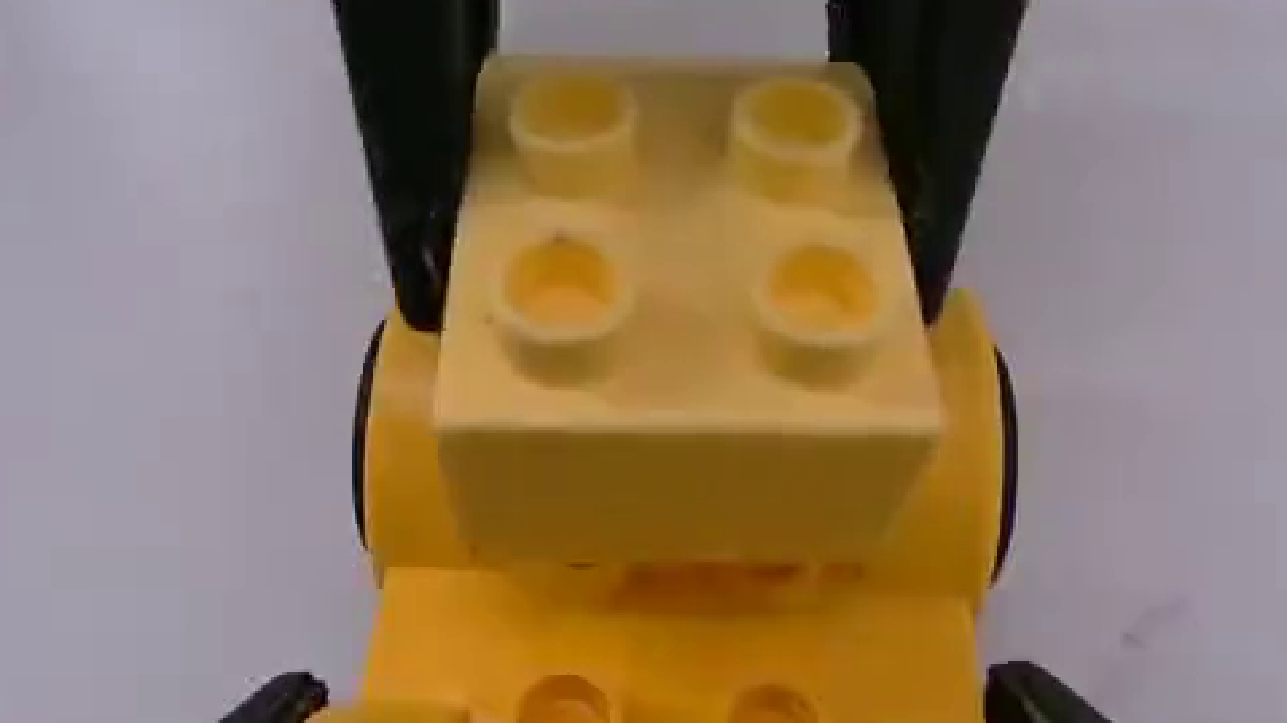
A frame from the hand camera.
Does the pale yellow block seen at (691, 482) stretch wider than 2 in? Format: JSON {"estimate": false}
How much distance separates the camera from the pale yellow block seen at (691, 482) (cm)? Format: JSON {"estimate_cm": 7.0}
